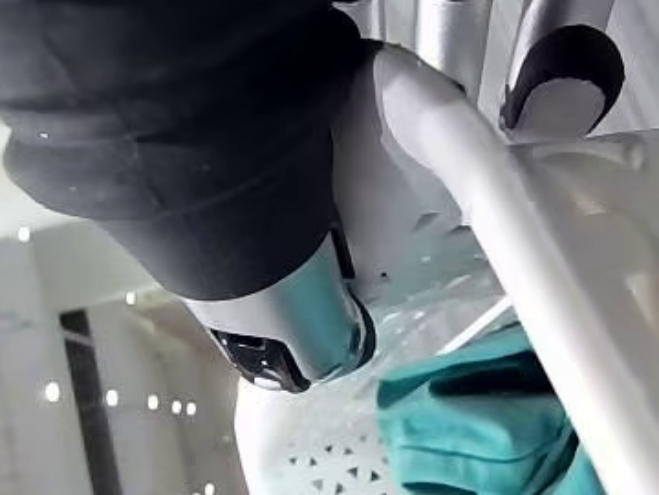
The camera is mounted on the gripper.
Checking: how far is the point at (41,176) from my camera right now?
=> 2.7 inches
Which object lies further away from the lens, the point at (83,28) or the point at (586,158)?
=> the point at (586,158)
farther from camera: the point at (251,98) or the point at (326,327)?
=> the point at (326,327)
